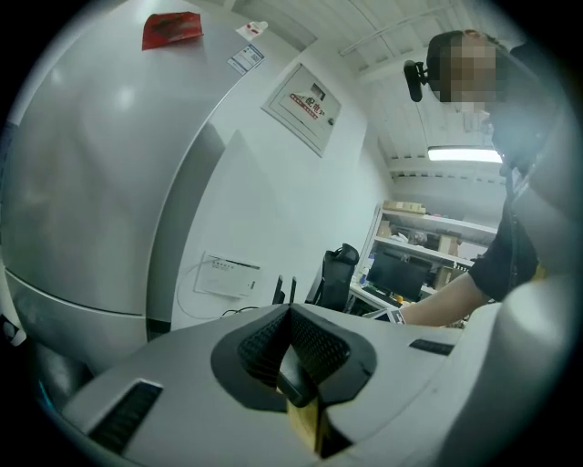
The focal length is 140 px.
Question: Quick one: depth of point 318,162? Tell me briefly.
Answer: The camera depth at point 318,162 is 837 mm.

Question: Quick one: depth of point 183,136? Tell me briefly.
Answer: The camera depth at point 183,136 is 218 mm.

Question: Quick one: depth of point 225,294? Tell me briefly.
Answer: The camera depth at point 225,294 is 665 mm.

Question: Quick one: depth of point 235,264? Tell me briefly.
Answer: The camera depth at point 235,264 is 675 mm.

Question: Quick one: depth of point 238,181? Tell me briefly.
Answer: The camera depth at point 238,181 is 602 mm.

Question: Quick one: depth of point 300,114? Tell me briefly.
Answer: The camera depth at point 300,114 is 675 mm.

